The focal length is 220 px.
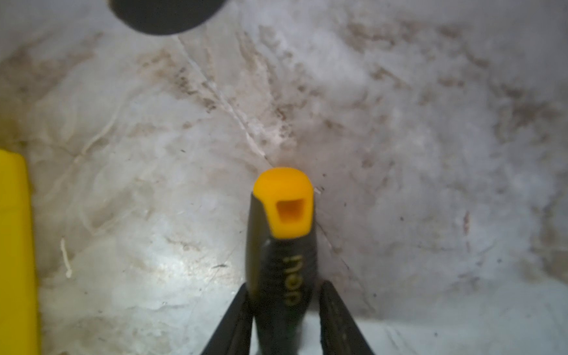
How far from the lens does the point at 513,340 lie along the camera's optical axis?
96 millimetres

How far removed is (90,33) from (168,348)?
0.440ft

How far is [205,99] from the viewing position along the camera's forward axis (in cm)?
8.7

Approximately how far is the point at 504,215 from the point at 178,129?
0.136m

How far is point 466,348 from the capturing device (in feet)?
0.322

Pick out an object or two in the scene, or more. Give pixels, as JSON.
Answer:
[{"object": "yellow bin", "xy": [3, 246]}, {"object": "black handle", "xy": [284, 246]}]

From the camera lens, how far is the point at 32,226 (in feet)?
0.335

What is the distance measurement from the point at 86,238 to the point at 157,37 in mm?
89

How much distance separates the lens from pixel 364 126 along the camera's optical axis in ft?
0.276

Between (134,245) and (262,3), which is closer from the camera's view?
(262,3)

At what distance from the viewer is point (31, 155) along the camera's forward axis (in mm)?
96

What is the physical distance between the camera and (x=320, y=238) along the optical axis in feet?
0.309

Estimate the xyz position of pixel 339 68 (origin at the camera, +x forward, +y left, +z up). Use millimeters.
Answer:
(81, -21, 39)

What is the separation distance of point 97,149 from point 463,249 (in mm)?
159

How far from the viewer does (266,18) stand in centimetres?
7.9

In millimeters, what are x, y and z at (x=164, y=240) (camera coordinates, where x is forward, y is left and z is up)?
(99, 53, -26)

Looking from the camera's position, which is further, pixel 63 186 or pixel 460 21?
pixel 63 186
